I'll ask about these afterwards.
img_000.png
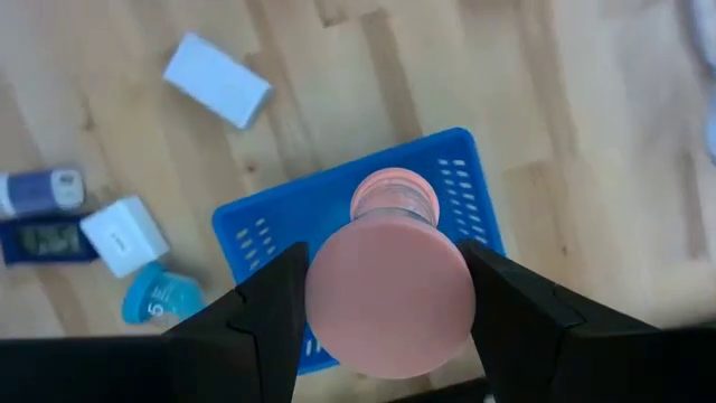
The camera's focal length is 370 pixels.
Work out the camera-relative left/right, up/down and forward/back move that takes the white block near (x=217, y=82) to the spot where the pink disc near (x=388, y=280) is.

Right 3.8 in; down 3.7 in; back 5.8 in

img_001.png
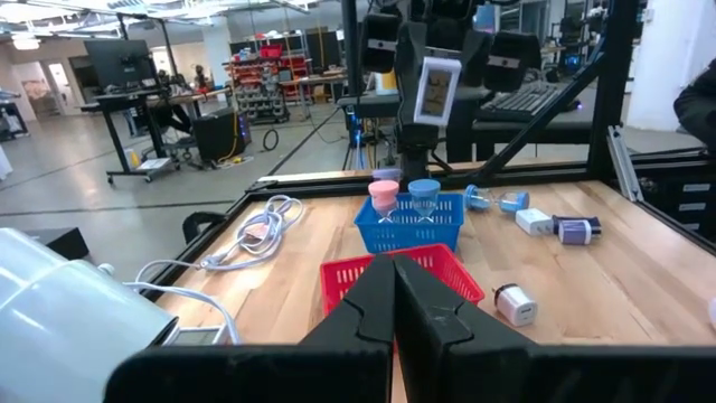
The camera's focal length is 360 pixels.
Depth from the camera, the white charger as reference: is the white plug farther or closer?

Farther

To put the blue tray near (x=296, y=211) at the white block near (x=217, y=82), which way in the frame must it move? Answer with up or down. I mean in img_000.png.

Up

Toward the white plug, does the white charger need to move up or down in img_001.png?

Up

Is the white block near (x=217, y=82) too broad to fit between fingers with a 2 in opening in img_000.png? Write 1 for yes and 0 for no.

0

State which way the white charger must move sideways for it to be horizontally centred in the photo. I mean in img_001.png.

Left

